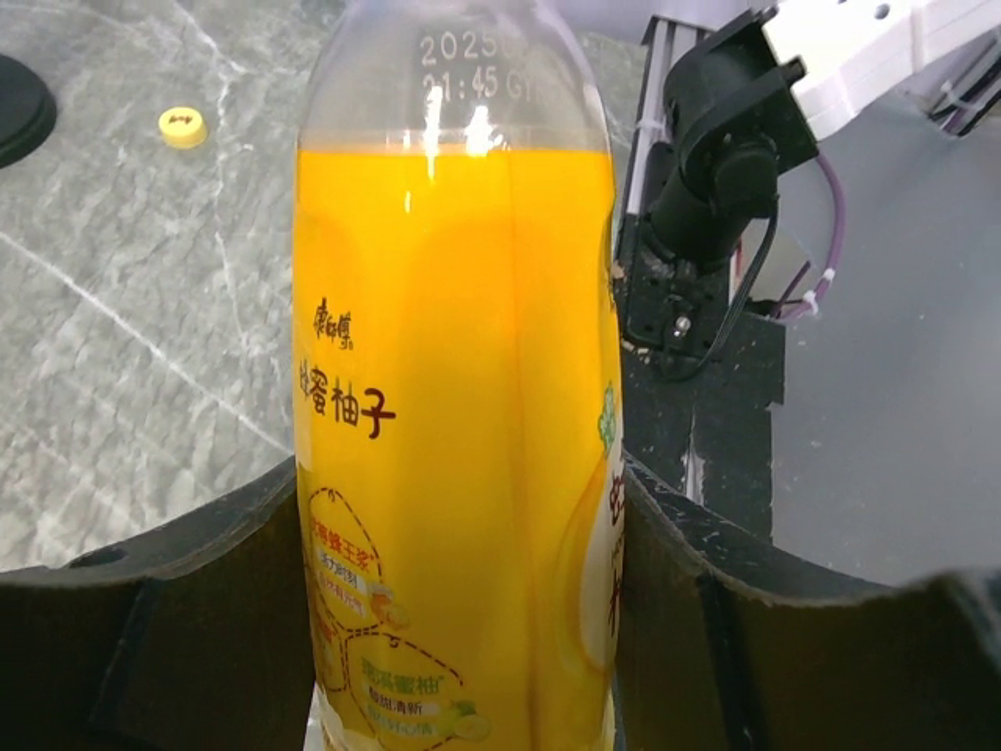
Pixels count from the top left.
Which direction, right or left, must x grow across the image so that the small yellow cap at (182, 124) gets a larger x than the bottle at (457, 390)?
Answer: Left.
If the small yellow cap at (182, 124) slides right in the image, does the sideways gap between it and the bottle at (457, 390) get smaller?
Answer: Yes.
